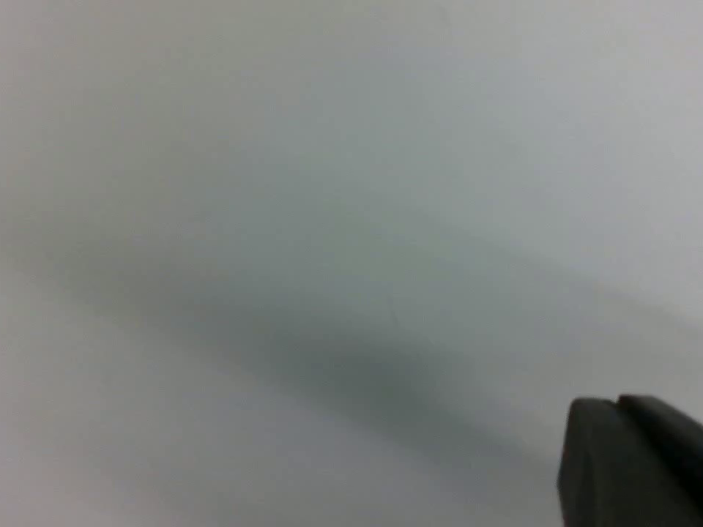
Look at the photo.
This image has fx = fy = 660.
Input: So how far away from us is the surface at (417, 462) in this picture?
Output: 0.189 m.
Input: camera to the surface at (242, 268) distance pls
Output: 0.194 m.
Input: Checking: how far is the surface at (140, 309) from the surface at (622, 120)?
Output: 0.146 m.
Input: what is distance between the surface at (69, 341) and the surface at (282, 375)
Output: 0.067 m.
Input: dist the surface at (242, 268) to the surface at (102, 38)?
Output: 0.081 m.
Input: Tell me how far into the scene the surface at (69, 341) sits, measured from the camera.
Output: 0.205 m.
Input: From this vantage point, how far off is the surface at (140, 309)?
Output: 0.200 m.
